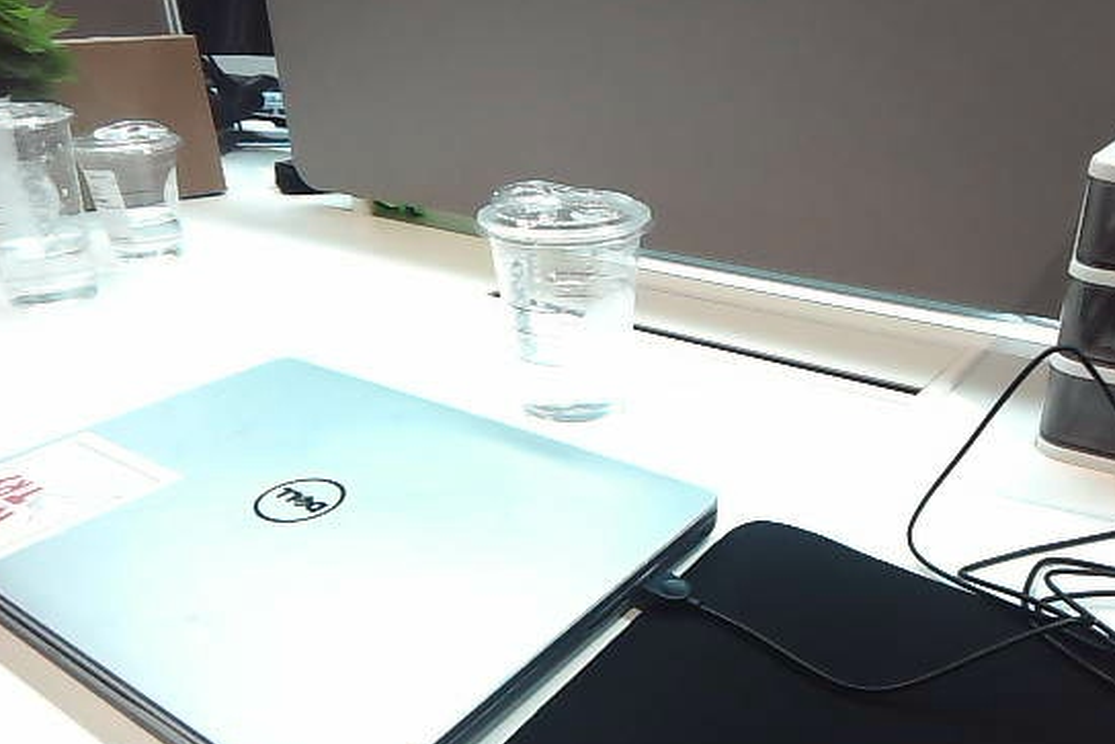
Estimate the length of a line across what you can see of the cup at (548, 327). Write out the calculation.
Real span ≈ 13.2 cm
Opposite edges: (536, 416), (568, 186)
Apparent span = sqrt((568 - 536)^2 + (416 - 186)^2) = 232 px
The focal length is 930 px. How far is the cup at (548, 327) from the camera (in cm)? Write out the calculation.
Distance from the camera = focal length * real span / apparent span = 930 * 13.2 / 232 = 52.9 cm
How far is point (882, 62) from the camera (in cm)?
64.1
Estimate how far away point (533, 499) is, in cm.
43.0
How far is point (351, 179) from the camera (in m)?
1.032
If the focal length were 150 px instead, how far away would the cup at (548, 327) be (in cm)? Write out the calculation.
Distance from the camera = focal length * real span / apparent span = 150 * 13.2 / 232 = 8.5 cm
